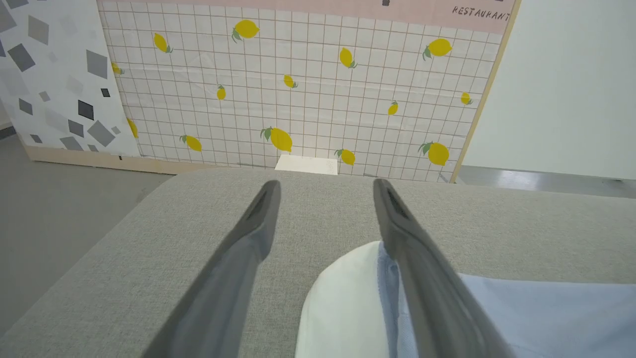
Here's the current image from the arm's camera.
Where in the image can you see a lemon-tile backdrop panel?
307,90
I want to know how far pixel 452,65 is from the camera. Use mm. Just the number.
764
